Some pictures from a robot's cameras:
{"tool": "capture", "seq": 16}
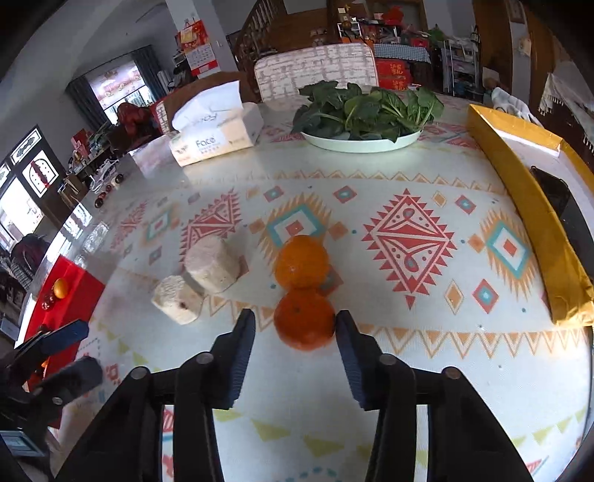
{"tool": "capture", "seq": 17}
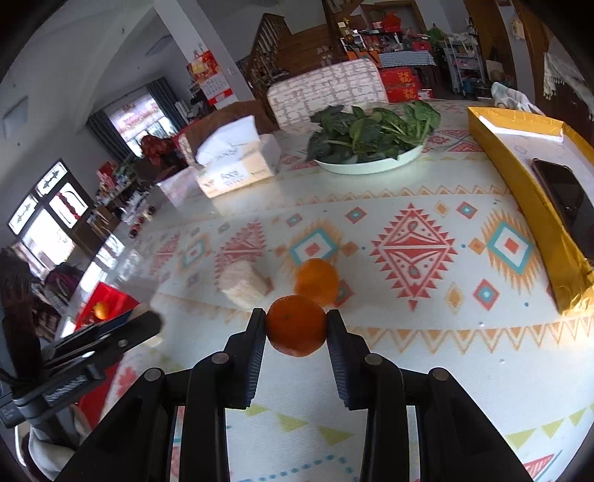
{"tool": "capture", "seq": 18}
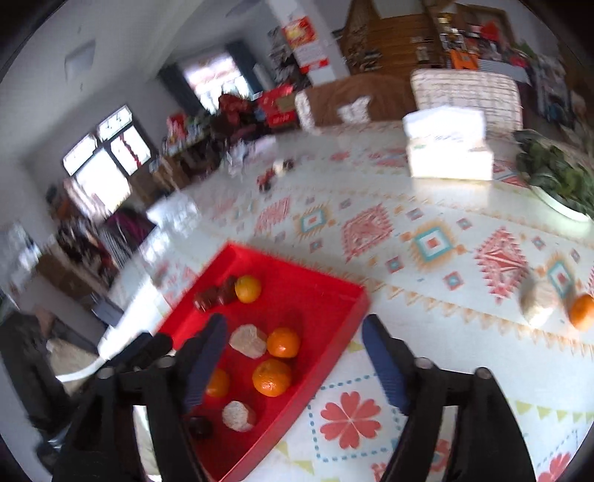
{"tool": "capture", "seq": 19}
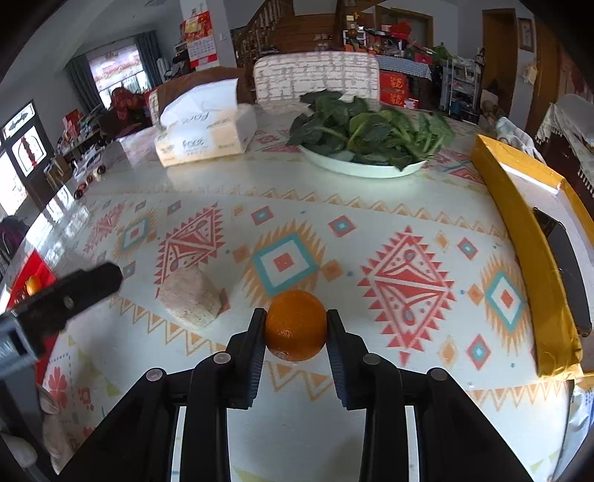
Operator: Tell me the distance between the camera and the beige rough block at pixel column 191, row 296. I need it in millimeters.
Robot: 122 millimetres
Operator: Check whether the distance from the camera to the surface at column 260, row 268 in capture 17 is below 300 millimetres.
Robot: Yes
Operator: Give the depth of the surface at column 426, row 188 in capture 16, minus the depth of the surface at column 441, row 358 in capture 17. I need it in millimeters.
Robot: 71 millimetres
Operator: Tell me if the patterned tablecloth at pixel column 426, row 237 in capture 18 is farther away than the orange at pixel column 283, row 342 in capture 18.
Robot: Yes
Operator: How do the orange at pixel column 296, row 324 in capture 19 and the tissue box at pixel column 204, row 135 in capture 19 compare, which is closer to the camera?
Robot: The orange
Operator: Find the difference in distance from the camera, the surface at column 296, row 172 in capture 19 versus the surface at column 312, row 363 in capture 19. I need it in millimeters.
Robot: 118 millimetres
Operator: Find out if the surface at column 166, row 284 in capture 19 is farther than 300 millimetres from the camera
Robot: No
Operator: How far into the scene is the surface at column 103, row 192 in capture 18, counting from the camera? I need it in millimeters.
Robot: 3345 millimetres
